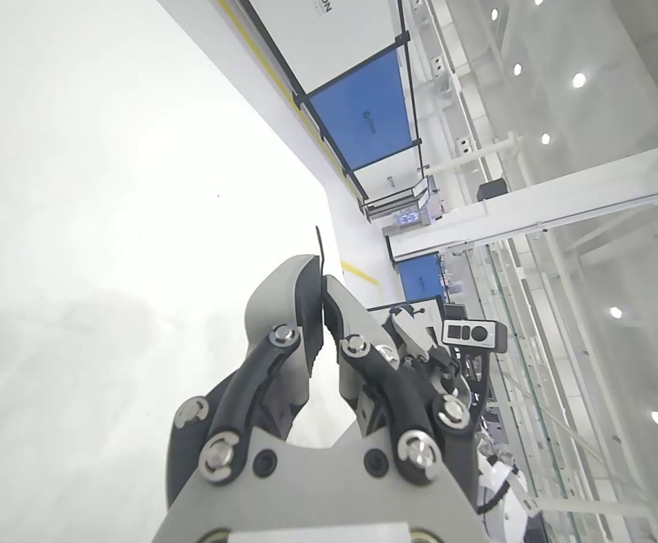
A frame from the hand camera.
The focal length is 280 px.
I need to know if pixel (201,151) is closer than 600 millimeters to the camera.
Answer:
yes
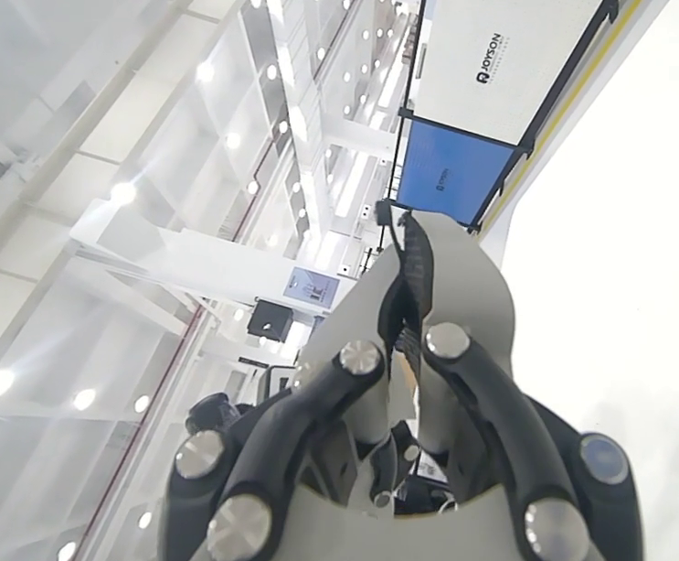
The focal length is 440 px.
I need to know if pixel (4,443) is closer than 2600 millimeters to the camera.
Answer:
no
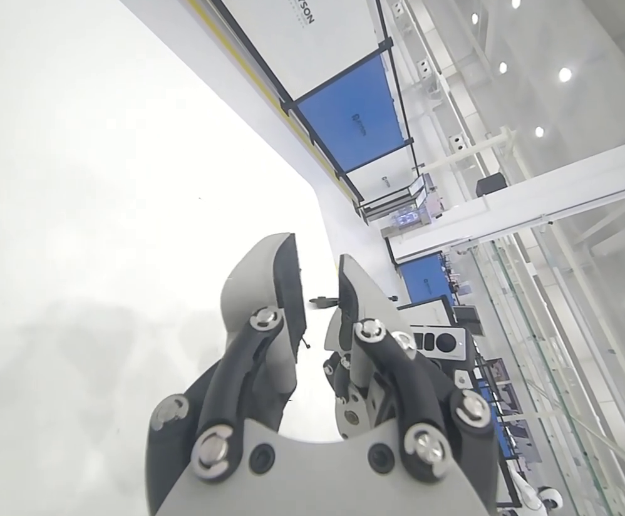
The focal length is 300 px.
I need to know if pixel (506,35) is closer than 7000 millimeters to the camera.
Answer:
yes
